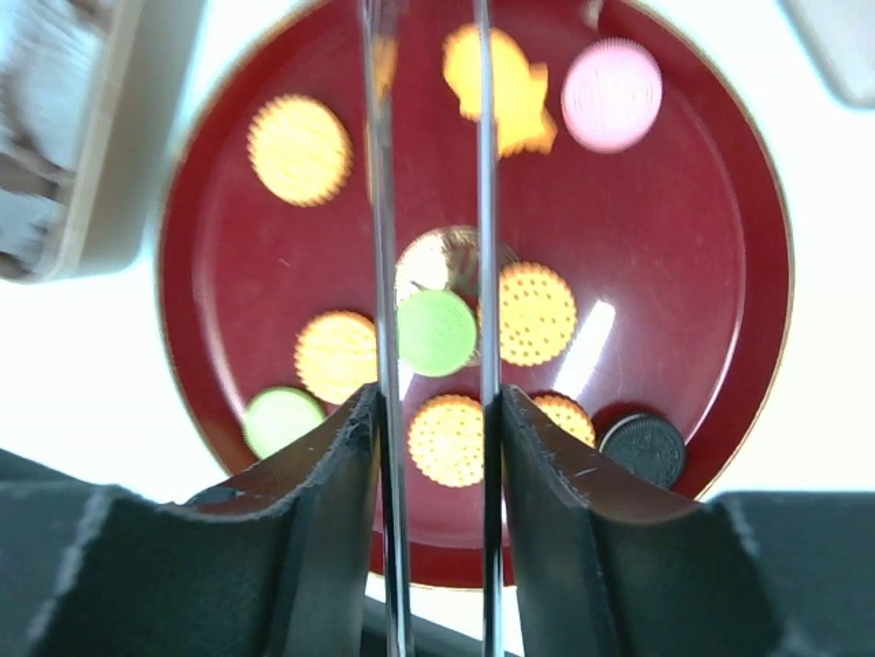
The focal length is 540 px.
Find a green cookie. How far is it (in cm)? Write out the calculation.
Position in the image: (435, 322)
Opposite edges: (437, 290), (437, 377)
Size in pixels = 377 - 290 = 87 px
Real size ≈ 4.3 cm
Distance = focal length × real size / size in pixels = 540 × 4.3 / 87 = 26.7 cm
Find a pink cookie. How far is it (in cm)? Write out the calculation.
Position in the image: (611, 92)
Opposite edges: (611, 39), (611, 151)
Size in pixels = 151 - 39 = 112 px
Real size ≈ 5.0 cm
Distance = focal length × real size / size in pixels = 540 × 5.0 / 112 = 24.1 cm
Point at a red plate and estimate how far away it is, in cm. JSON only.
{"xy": [663, 232], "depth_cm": 25.8}
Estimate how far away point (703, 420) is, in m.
0.271
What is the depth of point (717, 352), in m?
0.266
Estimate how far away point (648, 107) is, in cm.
24.3
